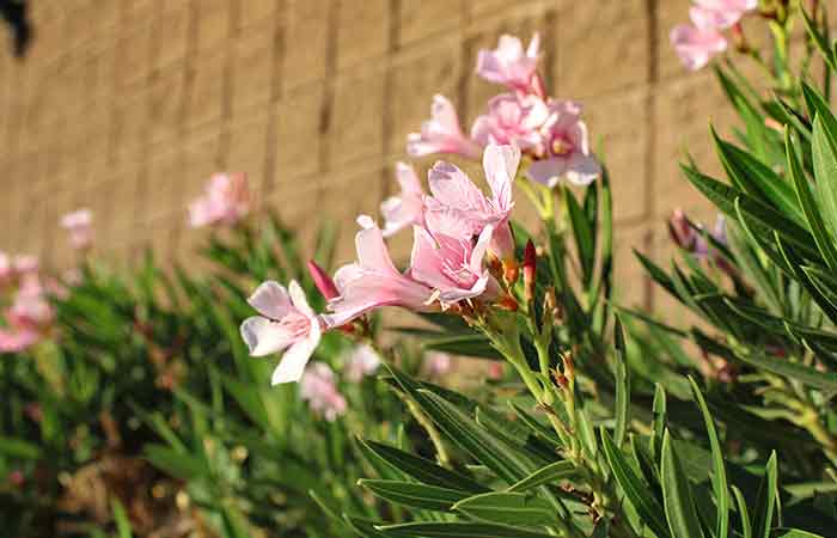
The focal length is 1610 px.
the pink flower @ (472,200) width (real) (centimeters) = 4.3
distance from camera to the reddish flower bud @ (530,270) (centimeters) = 67.6
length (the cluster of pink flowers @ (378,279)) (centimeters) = 12.1
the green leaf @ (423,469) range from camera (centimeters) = 70.3
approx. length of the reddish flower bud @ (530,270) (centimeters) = 2.6
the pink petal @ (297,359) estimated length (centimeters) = 3.1
